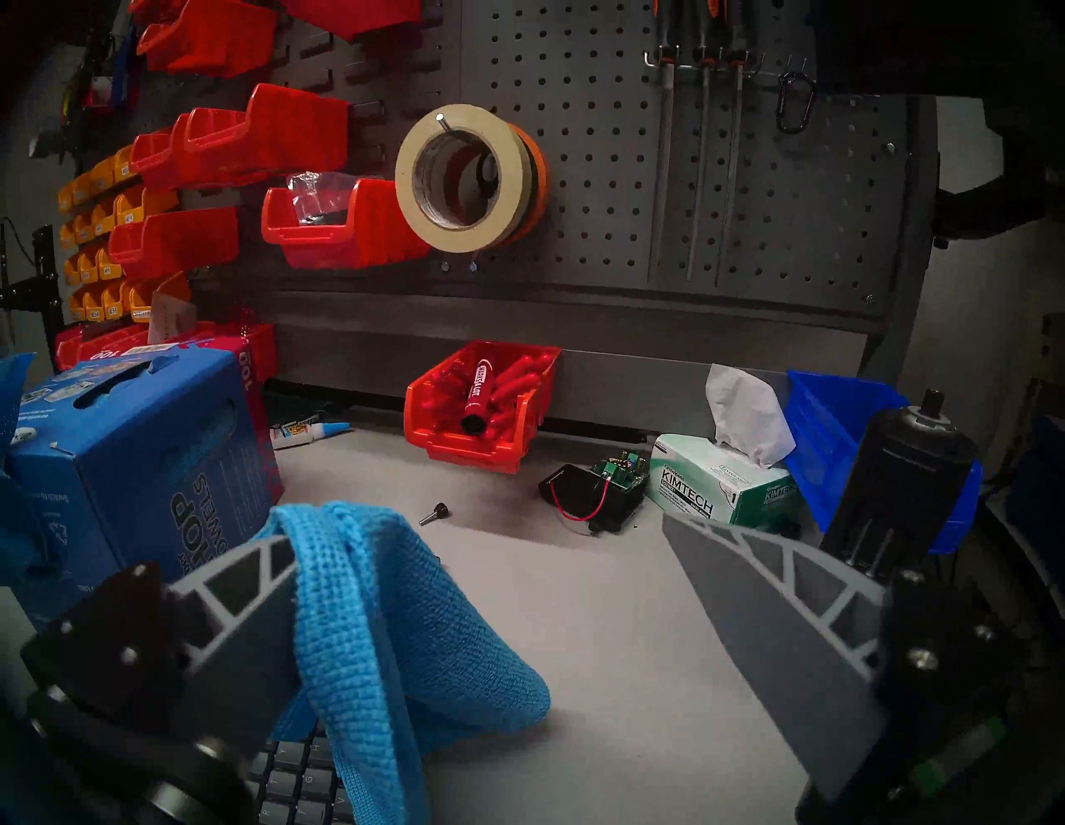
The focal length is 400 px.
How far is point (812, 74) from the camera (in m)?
0.29
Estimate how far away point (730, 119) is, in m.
0.33
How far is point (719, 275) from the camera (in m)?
0.38
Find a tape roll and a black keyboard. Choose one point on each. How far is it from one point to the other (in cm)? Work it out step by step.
Tape roll: pixel (445, 144), depth ~ 32.6 cm
Black keyboard: pixel (279, 774), depth ~ 16.7 cm
Offset in the image plane ~ 42.5 cm
Depth offset = 32.6 - 16.7 = 15.9 cm
Distance = sqrt(offset in the image plane**2 + depth offset**2) = sqrt(42.5**2 + 15.9**2) = 45.4 cm
